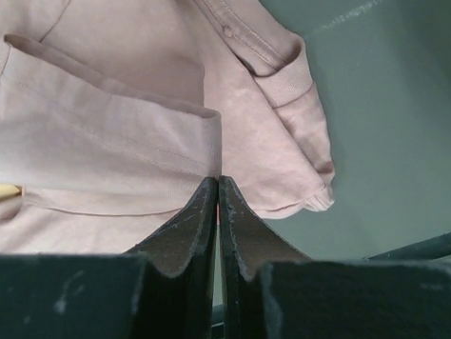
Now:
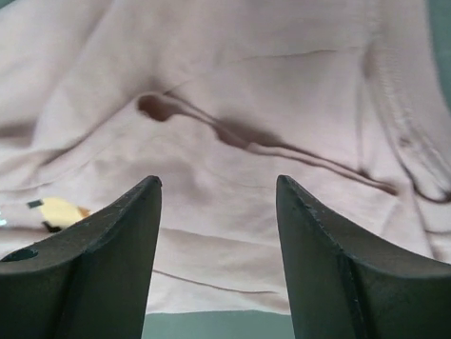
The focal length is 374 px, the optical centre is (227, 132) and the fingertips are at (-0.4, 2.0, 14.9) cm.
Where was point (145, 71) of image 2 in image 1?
[15, 23]
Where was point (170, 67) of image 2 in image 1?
[34, 16]
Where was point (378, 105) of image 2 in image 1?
[198, 3]
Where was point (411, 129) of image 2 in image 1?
[229, 18]
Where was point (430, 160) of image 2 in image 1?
[250, 40]
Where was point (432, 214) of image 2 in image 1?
[271, 91]
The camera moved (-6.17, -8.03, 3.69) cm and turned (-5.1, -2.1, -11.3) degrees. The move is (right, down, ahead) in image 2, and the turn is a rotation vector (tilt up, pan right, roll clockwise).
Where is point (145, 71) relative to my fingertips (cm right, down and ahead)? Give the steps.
In image 1: (15, 23)
Lens distortion: small
With the camera's turn undone = (15, 23) rotated by (5.1, 2.1, 11.3) degrees = (55, -51)
Shift in y = -51 - 71 = -122 px
Pixels from centre = -51 - 132 = -183 px
Depth = (focal length × move down - pixels from centre × move ahead) / shift = (374 × (-8.03) - (-183) × 3.69) / (-122) = (-3003.22 - (-675.27)) / (-122) = -2327.95 / (-122) = 19.1 cm
Right of the camera = (x - centre x) × depth / focal length = (145 - 227) × 19.1 / 374 = -4.2 cm
Down from the camera = (y - centre y) × depth / focal length = (71 - 132) × 19.1 / 374 = -3.1 cm
Offset = (right, down, depth) - fingertips = (-4.2, -3.1, 19.1) - (-0.4, 2.0, 14.9) = (-3.8, -5.1, 4.2) cm
If I closed now, would that point be between the fingertips? no
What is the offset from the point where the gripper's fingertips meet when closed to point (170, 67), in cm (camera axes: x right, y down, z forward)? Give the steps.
In image 1: (34, 16)
Lens distortion: small
With the camera's turn undone = (34, 16) rotated by (5.1, 2.1, 11.3) degrees = (74, -55)
Shift in y = -55 - 67 = -122 px
Pixels from centre = -55 - 132 = -187 px
Depth = (focal length × move down - pixels from centre × move ahead) / shift = (374 × (-8.03) - (-187) × 3.69) / (-122) = (-3003.22 - (-690.03)) / (-122) = -2313.19 / (-122) = 19.0 cm
Right of the camera = (x - centre x) × depth / focal length = (170 - 227) × 19.0 / 374 = -2.9 cm
Down from the camera = (y - centre y) × depth / focal length = (67 - 132) × 19.0 / 374 = -3.3 cm
Offset = (right, down, depth) - fingertips = (-2.9, -3.3, 19.0) - (-0.4, 2.0, 14.9) = (-2.5, -5.3, 4.1) cm
If I closed now, would that point be between the fingertips? no
